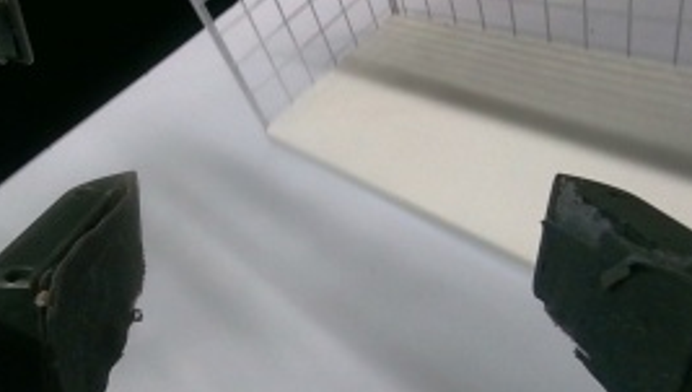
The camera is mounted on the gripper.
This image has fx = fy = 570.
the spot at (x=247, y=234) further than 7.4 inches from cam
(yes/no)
Yes.
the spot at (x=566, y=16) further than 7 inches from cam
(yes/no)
Yes.
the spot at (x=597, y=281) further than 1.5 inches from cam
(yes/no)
Yes.
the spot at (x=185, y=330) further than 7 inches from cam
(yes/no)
Yes.
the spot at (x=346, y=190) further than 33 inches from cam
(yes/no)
No.
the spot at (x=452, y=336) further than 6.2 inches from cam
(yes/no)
Yes.
